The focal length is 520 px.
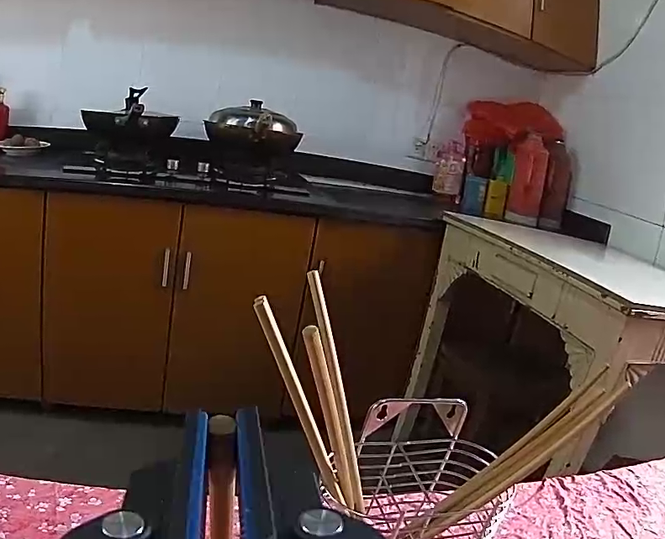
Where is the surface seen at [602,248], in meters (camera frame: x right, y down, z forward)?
(0.895, -0.074, 1.541)

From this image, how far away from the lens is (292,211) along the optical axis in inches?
54.33

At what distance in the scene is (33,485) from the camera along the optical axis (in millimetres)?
364

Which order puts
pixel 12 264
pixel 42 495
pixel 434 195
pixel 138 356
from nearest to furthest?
pixel 42 495, pixel 12 264, pixel 138 356, pixel 434 195

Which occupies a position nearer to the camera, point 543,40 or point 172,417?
point 172,417

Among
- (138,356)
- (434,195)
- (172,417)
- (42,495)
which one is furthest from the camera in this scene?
(434,195)

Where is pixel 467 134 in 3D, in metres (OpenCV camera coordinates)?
(0.557, -0.537, 2.005)

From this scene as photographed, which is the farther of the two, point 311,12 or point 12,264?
point 311,12

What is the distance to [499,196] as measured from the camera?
6.344 feet

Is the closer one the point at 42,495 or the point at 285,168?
the point at 42,495

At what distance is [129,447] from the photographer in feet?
4.358

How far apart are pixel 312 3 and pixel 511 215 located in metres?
1.068

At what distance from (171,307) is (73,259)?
0.299 metres

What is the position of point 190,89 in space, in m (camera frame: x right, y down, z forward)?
(-0.478, -0.642, 1.705)

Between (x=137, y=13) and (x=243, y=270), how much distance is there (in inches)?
39.95

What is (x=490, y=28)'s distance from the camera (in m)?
1.668

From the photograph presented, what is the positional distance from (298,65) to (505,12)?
0.793 meters

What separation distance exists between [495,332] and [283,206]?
0.859 meters

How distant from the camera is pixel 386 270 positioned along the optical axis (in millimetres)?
1520

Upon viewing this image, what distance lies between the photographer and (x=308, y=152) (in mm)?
1907

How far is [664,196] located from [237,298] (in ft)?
4.808

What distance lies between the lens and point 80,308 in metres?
1.275

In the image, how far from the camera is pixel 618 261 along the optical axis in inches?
53.25
